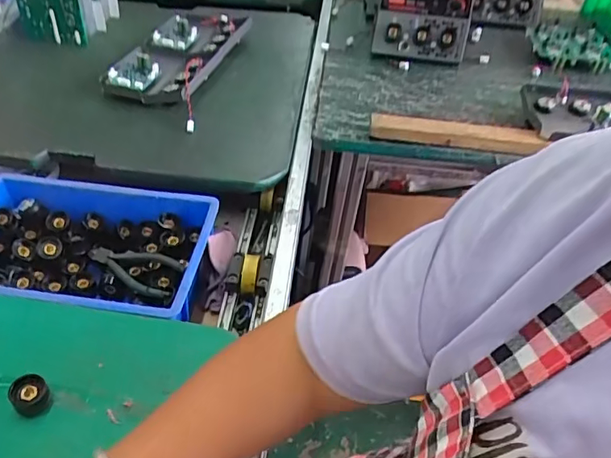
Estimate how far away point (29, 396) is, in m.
0.428
